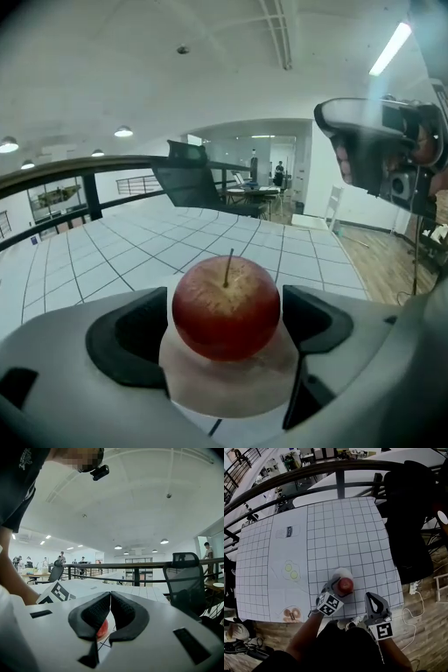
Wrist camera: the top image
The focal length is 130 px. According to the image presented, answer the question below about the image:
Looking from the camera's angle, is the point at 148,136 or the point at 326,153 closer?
the point at 326,153

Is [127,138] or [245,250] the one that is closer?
[245,250]

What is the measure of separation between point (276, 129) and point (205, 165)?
11.673 feet

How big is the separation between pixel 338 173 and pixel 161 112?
15.295 ft

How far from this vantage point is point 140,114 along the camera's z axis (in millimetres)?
3119

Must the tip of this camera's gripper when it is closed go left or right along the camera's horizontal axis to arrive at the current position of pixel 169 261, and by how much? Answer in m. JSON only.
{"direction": "left", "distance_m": 0.107}

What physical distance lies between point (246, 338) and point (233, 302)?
0.085 feet

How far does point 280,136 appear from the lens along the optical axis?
3.390 m

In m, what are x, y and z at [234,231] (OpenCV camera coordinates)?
(0.027, 0.018, 0.325)

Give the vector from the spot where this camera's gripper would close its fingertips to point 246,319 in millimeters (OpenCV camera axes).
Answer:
(2, 4, -43)

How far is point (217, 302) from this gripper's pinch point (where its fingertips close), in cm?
4.1

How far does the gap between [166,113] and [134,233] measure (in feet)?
13.815

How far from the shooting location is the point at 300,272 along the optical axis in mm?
188

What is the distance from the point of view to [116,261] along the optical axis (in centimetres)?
20.6

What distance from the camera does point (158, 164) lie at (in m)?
0.648

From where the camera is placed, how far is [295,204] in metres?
2.909

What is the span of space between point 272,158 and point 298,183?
1.176 meters

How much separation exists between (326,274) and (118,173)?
6.988 m

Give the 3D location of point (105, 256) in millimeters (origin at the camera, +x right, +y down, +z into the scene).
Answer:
(-240, 67, 214)

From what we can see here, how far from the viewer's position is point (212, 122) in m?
2.610

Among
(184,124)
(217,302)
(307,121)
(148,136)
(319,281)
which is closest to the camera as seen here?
(217,302)

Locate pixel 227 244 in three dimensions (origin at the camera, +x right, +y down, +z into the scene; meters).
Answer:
(0.006, 0.043, 0.273)

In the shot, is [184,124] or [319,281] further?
[184,124]

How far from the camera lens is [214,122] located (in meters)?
2.590

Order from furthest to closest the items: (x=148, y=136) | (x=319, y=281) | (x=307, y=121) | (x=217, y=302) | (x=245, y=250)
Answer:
(x=148, y=136) > (x=307, y=121) > (x=245, y=250) > (x=319, y=281) > (x=217, y=302)

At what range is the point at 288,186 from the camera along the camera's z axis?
3.997 metres

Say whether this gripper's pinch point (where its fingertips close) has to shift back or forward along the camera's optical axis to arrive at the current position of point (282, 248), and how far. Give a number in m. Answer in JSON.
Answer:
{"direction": "forward", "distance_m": 0.142}
